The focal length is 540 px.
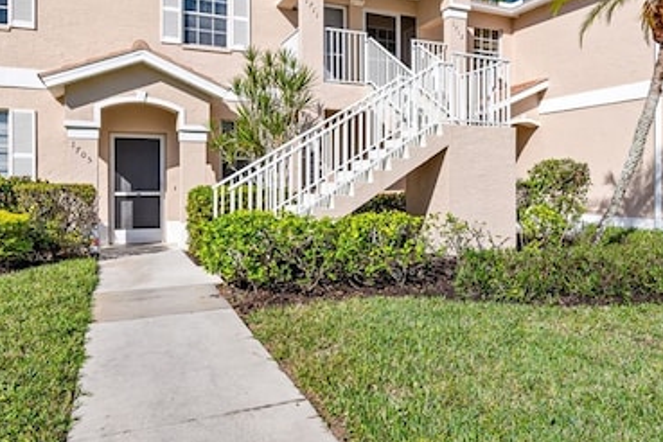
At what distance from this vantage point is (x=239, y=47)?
13.2 m

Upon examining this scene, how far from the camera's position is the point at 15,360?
4949mm

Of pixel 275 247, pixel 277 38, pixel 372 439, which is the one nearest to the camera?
pixel 372 439

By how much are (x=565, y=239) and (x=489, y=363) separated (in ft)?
19.5

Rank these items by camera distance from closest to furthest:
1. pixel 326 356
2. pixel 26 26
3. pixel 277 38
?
pixel 326 356 → pixel 26 26 → pixel 277 38

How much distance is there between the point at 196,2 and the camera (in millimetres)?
12975

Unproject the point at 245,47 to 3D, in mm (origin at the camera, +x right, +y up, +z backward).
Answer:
(-2103, 4285, -13199)

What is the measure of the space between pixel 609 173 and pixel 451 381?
1119cm

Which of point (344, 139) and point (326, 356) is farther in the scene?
point (344, 139)

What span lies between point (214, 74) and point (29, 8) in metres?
3.97

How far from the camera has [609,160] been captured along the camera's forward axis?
13334 mm

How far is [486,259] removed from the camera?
7.05 metres

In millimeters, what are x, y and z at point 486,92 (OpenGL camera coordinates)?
(2803, 2331, -9510)

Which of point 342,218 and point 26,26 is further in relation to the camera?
point 26,26

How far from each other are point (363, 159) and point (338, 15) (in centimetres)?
691

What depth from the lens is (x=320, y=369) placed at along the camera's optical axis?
4.71 metres

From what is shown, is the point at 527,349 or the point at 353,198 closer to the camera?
the point at 527,349

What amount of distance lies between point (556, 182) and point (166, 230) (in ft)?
31.9

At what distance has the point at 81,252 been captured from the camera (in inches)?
412

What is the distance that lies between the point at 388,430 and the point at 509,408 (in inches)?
34.8

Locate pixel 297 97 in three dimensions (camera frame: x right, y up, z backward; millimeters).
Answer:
(-673, 2498, -10835)

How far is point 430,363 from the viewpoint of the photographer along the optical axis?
4663 millimetres

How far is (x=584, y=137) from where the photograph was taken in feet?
45.8
